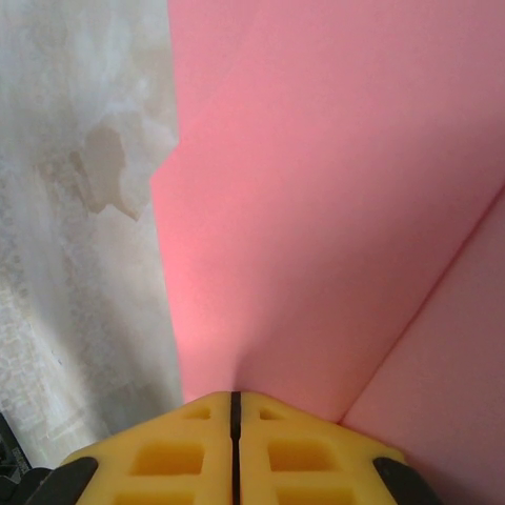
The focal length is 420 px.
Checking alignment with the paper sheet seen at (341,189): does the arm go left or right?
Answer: I'm going with right.
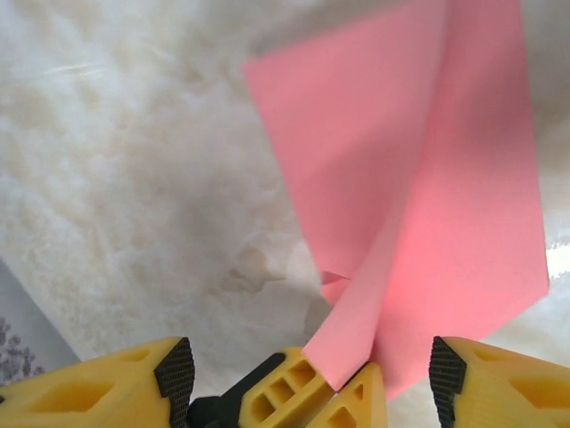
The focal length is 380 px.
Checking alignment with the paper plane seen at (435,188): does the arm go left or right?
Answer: I'm going with right.
